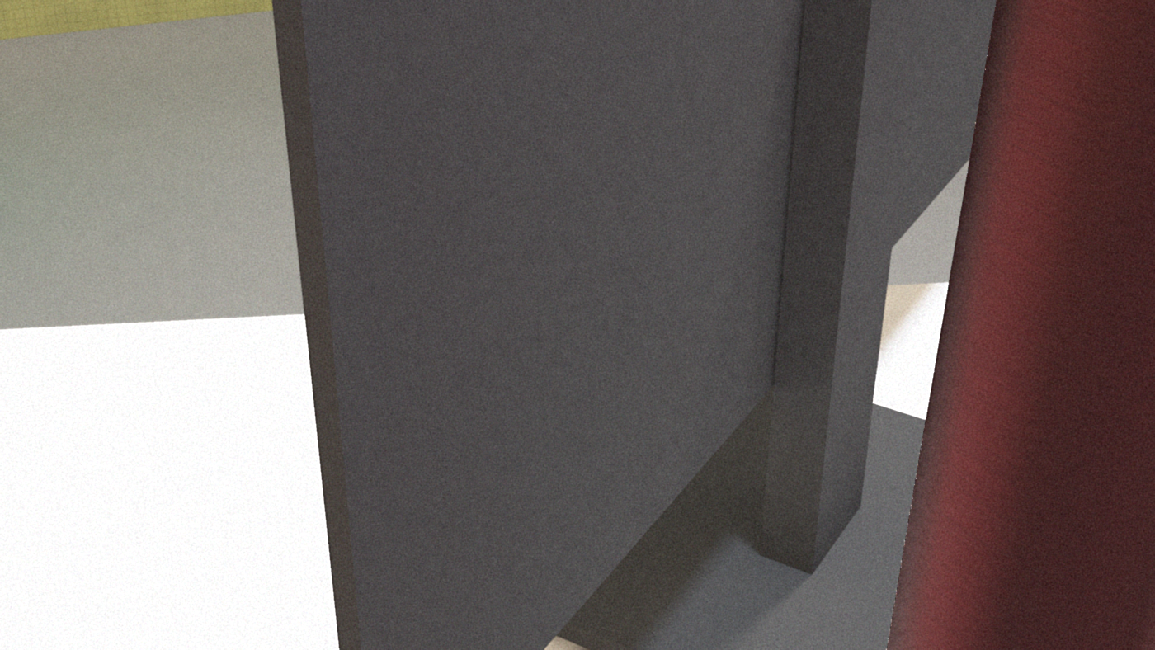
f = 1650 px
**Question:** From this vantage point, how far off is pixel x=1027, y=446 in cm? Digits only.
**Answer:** 21.1

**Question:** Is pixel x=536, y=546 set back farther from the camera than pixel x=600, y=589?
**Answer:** no

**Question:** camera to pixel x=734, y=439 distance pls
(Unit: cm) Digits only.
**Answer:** 80.1

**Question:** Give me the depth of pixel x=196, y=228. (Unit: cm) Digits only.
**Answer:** 253.3

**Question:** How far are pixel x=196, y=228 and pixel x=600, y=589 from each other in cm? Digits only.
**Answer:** 193.7

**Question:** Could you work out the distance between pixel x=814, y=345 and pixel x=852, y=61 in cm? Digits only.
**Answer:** 12.3

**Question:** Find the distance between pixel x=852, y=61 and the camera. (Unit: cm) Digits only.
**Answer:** 59.0

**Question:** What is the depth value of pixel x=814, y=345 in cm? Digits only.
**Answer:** 65.8

